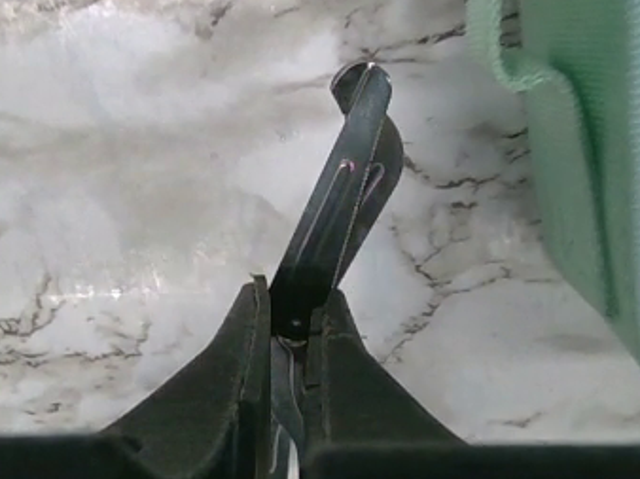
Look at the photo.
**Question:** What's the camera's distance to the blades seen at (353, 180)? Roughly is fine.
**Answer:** 14 cm

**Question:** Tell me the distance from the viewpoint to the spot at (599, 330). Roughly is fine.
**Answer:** 22 cm

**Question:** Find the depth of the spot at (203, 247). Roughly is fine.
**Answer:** 22 cm

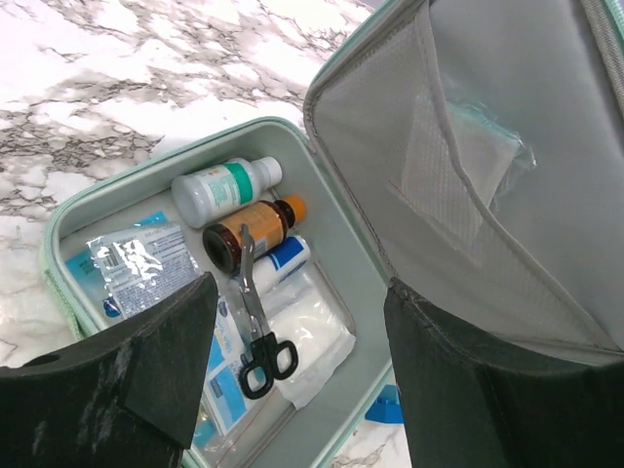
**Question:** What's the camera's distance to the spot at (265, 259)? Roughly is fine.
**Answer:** 35 cm

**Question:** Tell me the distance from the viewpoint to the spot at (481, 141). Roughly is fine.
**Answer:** 25 cm

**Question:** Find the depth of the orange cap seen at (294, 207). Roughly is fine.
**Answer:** 37 cm

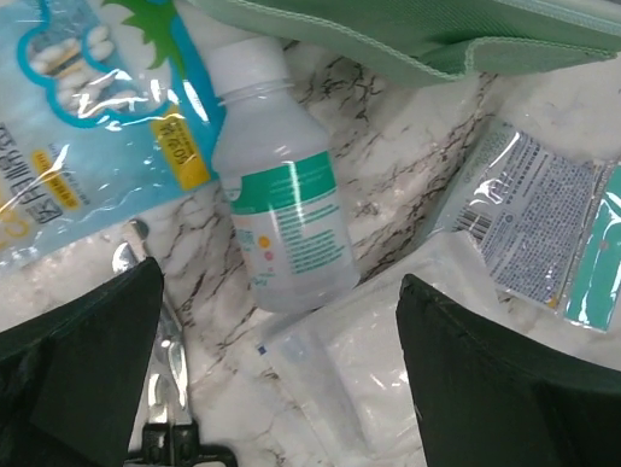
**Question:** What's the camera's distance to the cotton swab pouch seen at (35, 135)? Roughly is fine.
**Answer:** 17 cm

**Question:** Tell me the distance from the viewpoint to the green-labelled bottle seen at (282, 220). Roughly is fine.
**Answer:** 17 cm

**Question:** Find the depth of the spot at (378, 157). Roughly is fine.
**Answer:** 21 cm

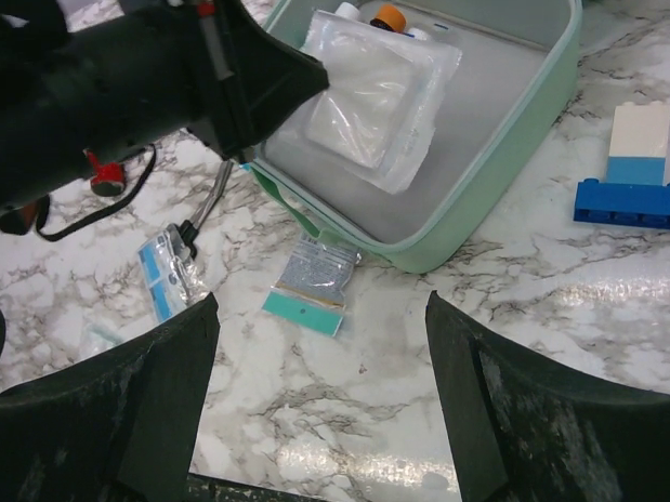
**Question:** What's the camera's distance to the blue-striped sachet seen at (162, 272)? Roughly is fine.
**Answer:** 49 cm

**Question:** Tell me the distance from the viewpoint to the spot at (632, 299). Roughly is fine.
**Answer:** 29 cm

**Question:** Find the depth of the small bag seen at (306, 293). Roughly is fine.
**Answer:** 39 cm

